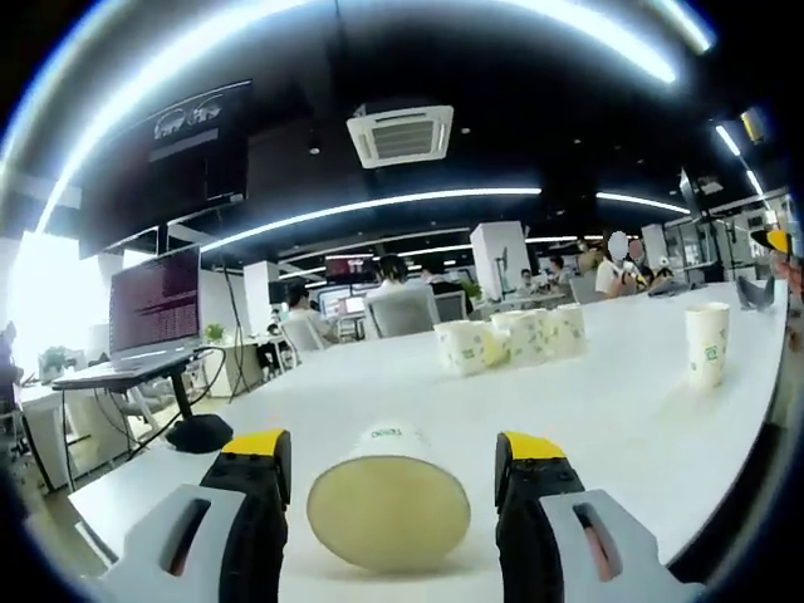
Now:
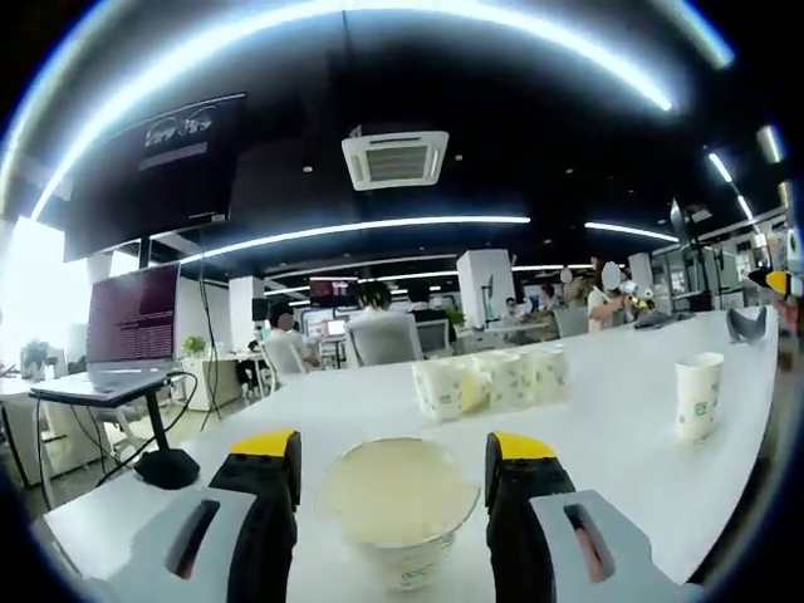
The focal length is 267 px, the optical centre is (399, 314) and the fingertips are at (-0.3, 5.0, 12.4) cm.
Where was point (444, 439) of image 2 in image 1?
[468, 393]
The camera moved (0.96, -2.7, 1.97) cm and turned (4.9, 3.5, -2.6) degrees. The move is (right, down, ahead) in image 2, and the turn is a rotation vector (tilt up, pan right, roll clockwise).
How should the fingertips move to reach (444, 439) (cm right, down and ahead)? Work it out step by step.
Match in image 1: (468, 393)
Lens distortion: too large to triangulate
Depth by eye ≈ 32.8 cm
Right of the camera ≈ 6.0 cm
Down from the camera ≈ 16.7 cm
From the fingertips = (right, down, depth) - fingertips = (6.0, 16.7, 32.8) - (-0.3, 5.0, 12.4) = (6.3, 11.7, 20.4) cm
Between the fingers? no
